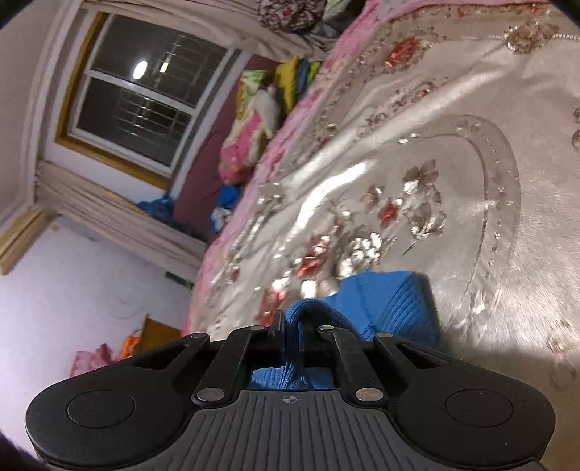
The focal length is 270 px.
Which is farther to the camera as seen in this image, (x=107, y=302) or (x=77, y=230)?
(x=77, y=230)

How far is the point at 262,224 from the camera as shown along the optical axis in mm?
672

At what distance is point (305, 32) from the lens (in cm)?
138.0

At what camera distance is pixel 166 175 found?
231.2 centimetres

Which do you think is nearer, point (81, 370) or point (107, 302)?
point (81, 370)

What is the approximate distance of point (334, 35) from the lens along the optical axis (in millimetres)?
1311

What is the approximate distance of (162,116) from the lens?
2.02 m

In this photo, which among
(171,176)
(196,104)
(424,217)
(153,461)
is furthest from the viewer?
(171,176)

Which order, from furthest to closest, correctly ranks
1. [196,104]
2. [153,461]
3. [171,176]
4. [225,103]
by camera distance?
[171,176]
[196,104]
[225,103]
[153,461]

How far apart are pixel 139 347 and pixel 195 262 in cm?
109.0

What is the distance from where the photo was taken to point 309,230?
45.2 centimetres

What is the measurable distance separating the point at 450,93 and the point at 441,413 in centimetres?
36.4

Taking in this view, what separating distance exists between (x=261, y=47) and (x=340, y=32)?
0.56m

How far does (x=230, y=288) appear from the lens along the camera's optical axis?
2.410 ft

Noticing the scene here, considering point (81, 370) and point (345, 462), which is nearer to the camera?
point (345, 462)

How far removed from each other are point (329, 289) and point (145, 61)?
2512 mm

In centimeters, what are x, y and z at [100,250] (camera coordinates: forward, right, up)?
(215.7, -184.2, -0.7)

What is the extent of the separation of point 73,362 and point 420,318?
2160 millimetres

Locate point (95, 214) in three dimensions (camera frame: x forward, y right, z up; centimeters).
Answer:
(204.9, -183.9, 33.2)

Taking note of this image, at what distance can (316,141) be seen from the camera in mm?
584

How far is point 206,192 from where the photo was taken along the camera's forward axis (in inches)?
83.98

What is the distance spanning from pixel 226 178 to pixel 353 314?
1.70 metres

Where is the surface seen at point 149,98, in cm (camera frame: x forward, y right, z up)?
(187.8, -125.4, 134.6)
